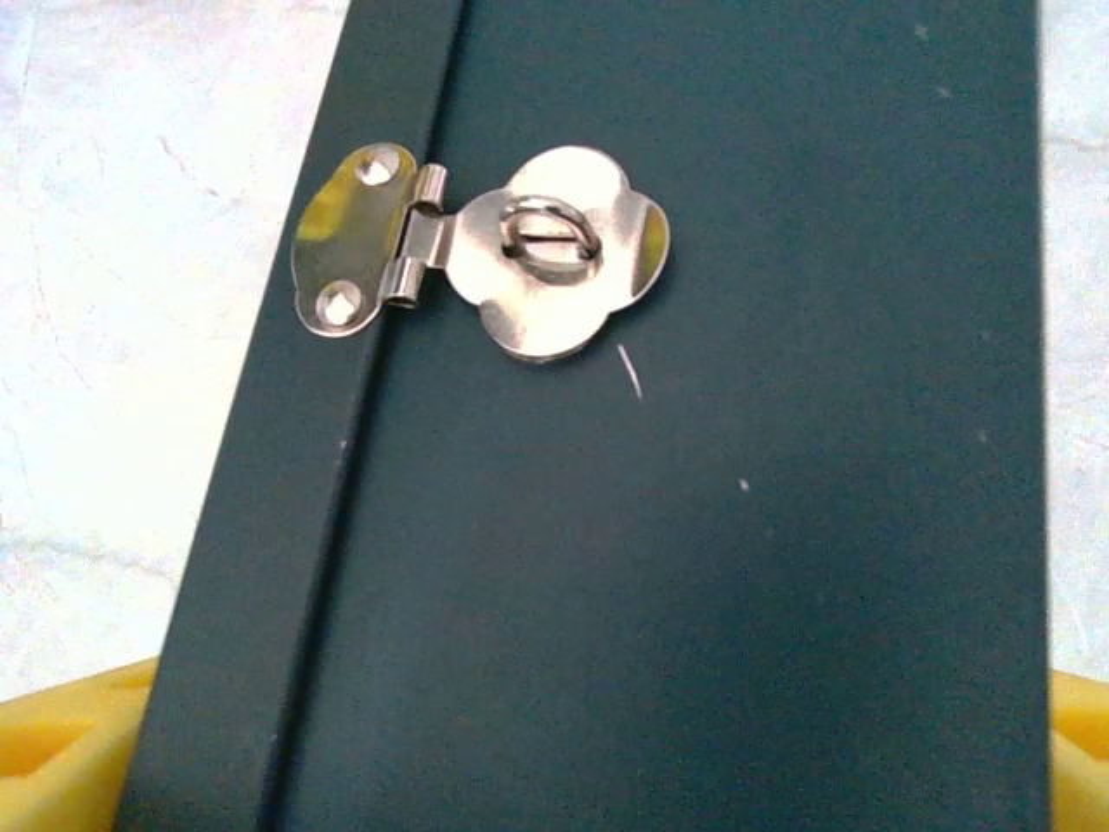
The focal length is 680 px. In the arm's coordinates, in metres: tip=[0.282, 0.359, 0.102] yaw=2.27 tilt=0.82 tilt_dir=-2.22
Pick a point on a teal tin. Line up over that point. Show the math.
Teal tin: at (693, 555)
Spot straight below the gripper: (557, 675)
Gap right in the image ~ 0.020 m
Gap up in the image ~ 0.012 m
Image right, in the arm's axes = (cos(yaw), sin(yaw)) = (cos(2.27), sin(2.27)) = (-0.644, 0.765)
Image up, in the arm's axes = (-sin(yaw), cos(yaw)) = (-0.765, -0.644)
Move = gap right * image right + gap up * image up = 0.020 * (-0.644, 0.765) + 0.012 * (-0.765, -0.644) = (-0.022, 0.008) m
Target = tip + move = (0.282, 0.359) + (-0.022, 0.008) = (0.260, 0.367) m
Distance to move = sqrt((-0.022)**2 + 0.008**2) = 0.023 m
Lined up before the move (within 0.02 m)? 0.023 >= 0.02, so no
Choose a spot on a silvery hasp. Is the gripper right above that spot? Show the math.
Silvery hasp: at (494, 260)
Spot straight below the gripper: (557, 675)
Gap right in the image ~ 0.002 m
Gap up in the image ~ 0.041 m
Image right, in the arm's axes = (cos(yaw), sin(yaw)) = (cos(2.27), sin(2.27)) = (-0.644, 0.765)
Image up, in the arm's axes = (-sin(yaw), cos(yaw)) = (-0.765, -0.644)
Move = gap right * image right + gap up * image up = 0.002 * (-0.644, 0.765) + 0.041 * (-0.765, -0.644) = (-0.033, -0.025) m
Target = tip + move = (0.282, 0.359) + (-0.033, -0.025) = (0.249, 0.334) m
Distance to move = sqrt((-0.033)**2 + (-0.025)**2) = 0.041 m
Lined up (within 0.02 m)? 0.041 >= 0.02, so no
